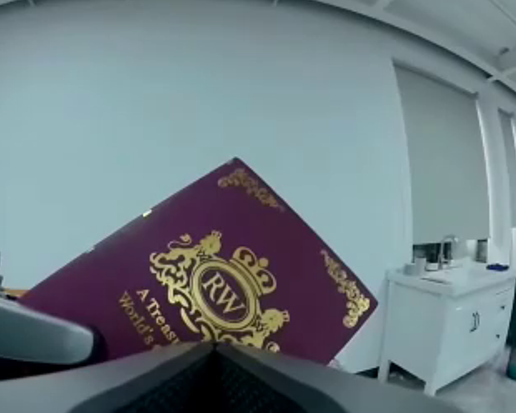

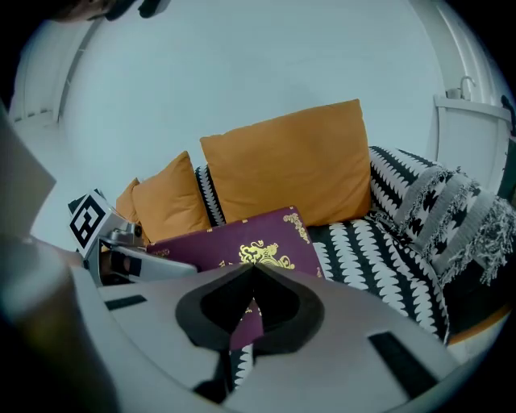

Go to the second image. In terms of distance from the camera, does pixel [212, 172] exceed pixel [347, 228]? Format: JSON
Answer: {"answer": true}
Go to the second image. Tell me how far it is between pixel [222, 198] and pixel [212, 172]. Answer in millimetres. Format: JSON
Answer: {"answer_mm": 95}
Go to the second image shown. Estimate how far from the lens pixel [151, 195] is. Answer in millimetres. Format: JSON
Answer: {"answer_mm": 422}
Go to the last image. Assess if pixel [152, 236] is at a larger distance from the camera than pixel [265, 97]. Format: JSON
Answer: {"answer": true}
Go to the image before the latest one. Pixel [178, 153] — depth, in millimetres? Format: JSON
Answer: {"answer_mm": 1317}
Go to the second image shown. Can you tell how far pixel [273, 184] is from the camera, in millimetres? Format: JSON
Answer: {"answer_mm": 329}
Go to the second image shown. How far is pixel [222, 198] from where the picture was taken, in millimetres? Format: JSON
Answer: {"answer_mm": 399}
